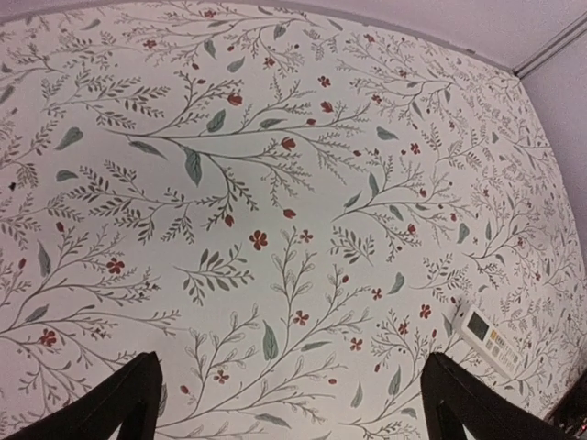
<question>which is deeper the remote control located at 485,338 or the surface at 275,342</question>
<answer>The remote control located at 485,338</answer>
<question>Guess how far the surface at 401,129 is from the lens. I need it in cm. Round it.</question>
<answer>37 centimetres</answer>
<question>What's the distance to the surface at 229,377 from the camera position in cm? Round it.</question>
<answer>23 centimetres</answer>
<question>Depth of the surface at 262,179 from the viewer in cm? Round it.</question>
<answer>29 centimetres</answer>
